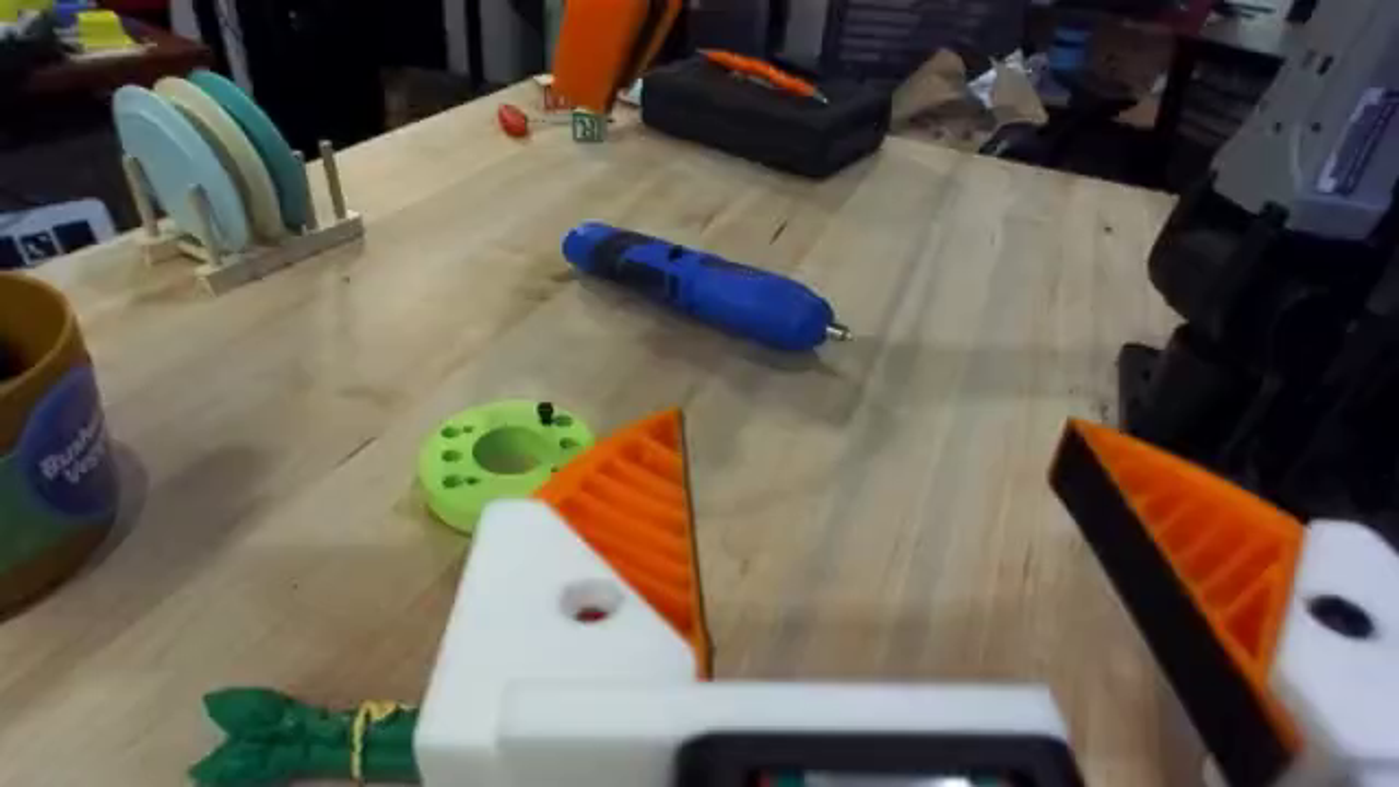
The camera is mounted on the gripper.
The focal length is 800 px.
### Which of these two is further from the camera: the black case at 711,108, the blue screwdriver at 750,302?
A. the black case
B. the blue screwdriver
A.

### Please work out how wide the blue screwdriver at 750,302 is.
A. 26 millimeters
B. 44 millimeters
B.

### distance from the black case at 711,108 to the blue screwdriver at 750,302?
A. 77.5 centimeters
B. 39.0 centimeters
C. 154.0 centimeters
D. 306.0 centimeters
B.

